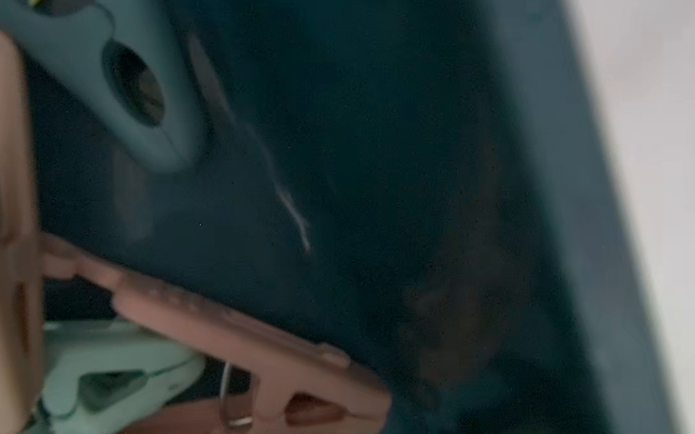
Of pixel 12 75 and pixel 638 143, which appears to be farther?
pixel 638 143

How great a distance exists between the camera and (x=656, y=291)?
0.405 ft

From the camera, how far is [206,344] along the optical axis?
0.073 metres

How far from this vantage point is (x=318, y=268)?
0.292 ft

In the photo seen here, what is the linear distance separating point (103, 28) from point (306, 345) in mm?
64

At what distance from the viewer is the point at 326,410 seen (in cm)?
8.5

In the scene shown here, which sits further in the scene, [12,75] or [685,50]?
[685,50]

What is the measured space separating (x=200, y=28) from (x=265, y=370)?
0.060 m

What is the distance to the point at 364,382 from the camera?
0.085 meters

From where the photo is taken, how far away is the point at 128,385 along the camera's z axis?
0.074 m

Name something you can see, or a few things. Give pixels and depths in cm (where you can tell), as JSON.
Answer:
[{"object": "pink clothespin", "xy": [173, 322], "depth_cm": 7.1}, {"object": "blue bin", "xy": [412, 156]}]

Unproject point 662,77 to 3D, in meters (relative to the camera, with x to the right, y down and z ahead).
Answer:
(0.072, -0.030, 0.113)

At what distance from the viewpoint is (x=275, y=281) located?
87 mm

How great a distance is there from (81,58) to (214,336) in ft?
0.162

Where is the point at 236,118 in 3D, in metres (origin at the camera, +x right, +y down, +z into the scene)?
(-0.022, -0.018, 0.081)

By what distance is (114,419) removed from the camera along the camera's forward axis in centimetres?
7.2

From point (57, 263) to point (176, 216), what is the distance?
0.072 feet

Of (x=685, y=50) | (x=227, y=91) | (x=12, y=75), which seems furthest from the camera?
(x=685, y=50)
